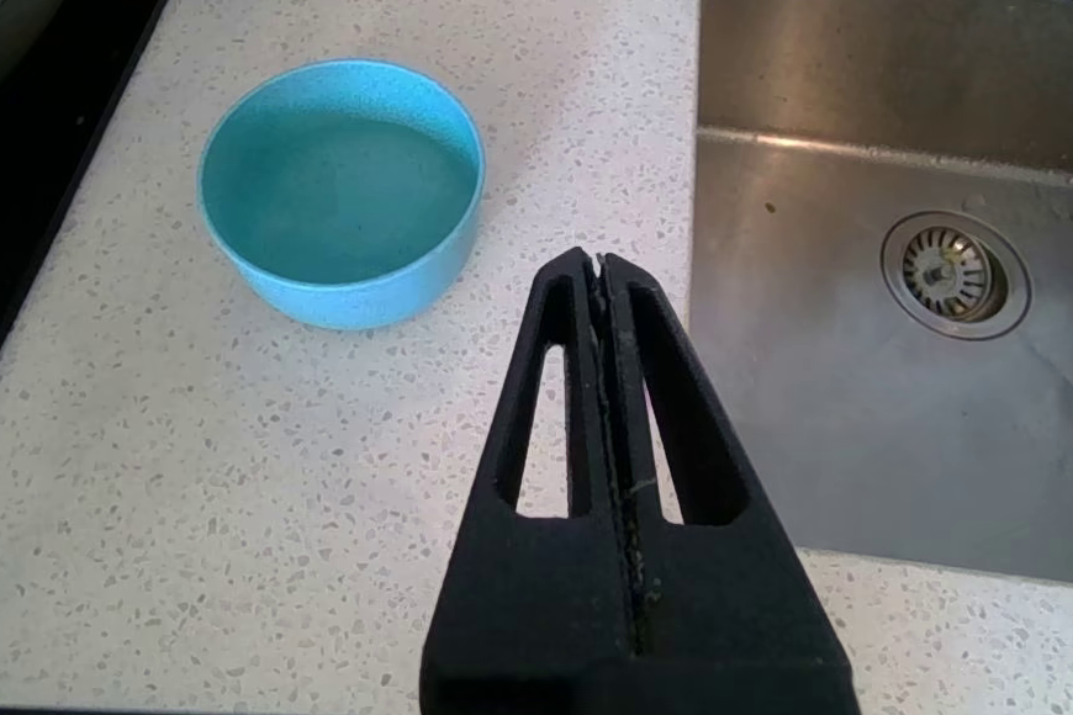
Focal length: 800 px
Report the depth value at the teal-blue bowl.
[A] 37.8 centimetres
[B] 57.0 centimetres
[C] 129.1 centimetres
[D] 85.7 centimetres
[A]
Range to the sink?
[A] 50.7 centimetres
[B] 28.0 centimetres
[A]
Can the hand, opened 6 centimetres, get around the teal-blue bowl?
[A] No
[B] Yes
[A]
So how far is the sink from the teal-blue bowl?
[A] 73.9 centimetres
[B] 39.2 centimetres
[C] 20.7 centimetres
[B]
